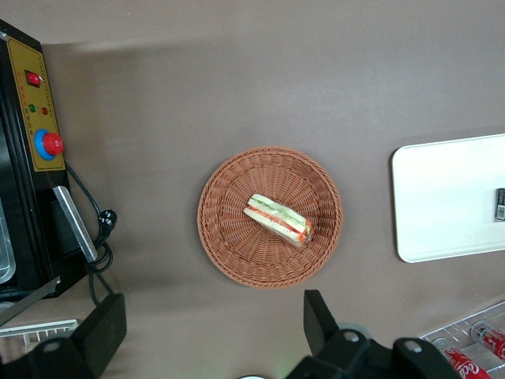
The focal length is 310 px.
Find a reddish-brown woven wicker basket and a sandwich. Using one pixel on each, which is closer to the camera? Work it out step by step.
Reddish-brown woven wicker basket: at (256, 258), depth ≈ 67.0 cm
Sandwich: at (279, 219), depth ≈ 57.2 cm
Comparison: 57.2 < 67.0
Closer to the camera: sandwich
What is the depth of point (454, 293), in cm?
71.5
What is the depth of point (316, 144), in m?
0.662
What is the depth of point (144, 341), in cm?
69.3
